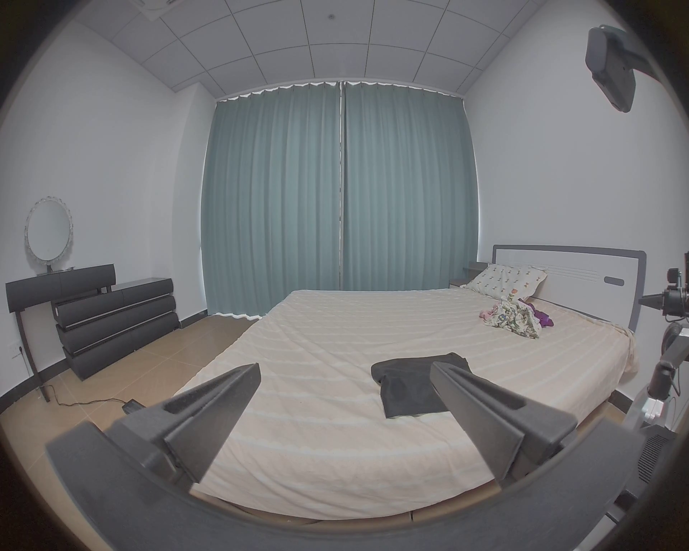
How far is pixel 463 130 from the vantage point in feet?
5.597

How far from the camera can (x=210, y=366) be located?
0.472 m

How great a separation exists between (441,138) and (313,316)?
7.879 ft

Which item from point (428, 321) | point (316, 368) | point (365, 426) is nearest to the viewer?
point (365, 426)

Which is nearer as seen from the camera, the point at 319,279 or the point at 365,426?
the point at 365,426

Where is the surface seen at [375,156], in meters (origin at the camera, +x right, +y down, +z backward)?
(0.340, -1.296, -1.799)

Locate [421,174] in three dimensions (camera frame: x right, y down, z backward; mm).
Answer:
(864, -1119, -1820)

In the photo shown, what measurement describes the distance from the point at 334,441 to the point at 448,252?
2.154m

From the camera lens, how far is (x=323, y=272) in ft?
6.444

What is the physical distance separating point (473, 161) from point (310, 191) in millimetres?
2002

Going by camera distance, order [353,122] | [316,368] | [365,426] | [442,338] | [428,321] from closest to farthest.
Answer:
[365,426] < [316,368] < [442,338] < [428,321] < [353,122]

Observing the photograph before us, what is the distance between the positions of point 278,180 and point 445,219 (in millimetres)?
1896

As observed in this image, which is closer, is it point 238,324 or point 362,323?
point 362,323

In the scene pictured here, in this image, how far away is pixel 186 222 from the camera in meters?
1.649

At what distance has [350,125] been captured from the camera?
174.3 centimetres

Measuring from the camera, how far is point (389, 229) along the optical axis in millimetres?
1914

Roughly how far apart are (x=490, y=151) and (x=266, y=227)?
262.8 cm

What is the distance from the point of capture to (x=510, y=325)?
27.61 inches

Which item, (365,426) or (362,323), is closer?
(365,426)

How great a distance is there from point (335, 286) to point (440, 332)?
4.375 ft

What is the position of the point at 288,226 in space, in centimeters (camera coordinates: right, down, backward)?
(-59.1, -52.0, -190.3)

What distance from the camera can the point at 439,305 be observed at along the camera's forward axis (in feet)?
3.912

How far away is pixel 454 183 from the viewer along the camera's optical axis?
1.825 metres
